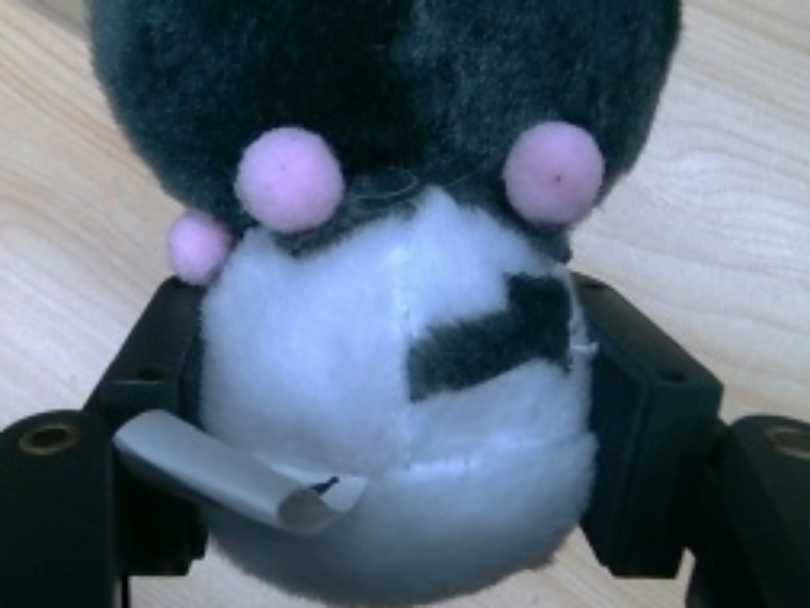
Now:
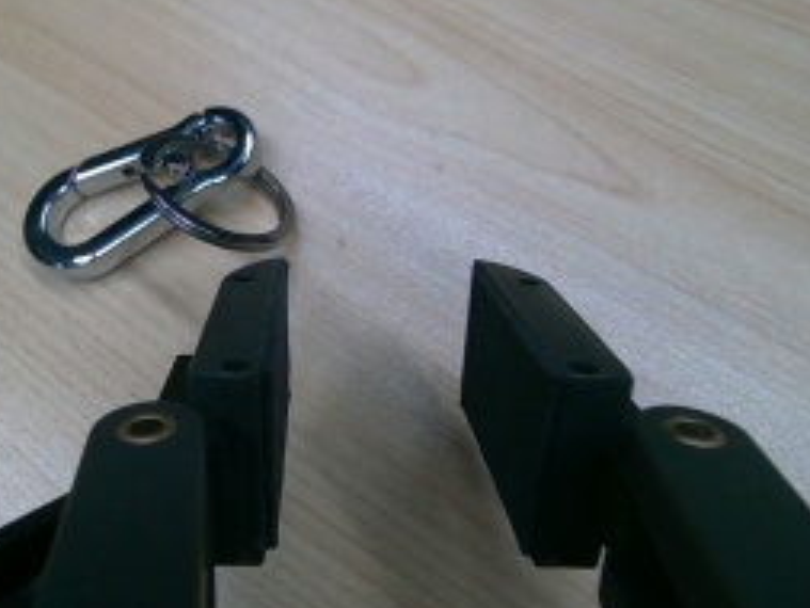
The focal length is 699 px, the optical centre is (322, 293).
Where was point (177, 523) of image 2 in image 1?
on the gripper
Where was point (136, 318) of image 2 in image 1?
hidden
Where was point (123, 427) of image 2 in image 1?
on the gripper
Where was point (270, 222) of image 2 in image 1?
hidden
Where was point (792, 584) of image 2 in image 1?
on the gripper
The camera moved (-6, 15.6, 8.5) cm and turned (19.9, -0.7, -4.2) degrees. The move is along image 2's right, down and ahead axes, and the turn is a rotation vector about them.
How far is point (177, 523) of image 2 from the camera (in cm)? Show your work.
Same point in image 1: it moves with the camera, so can't triangulate
Estimated depth ≈ 5.7 cm
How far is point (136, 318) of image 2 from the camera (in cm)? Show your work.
Same point in image 1: hidden, so can't triangulate
Estimated depth ≈ 12.7 cm
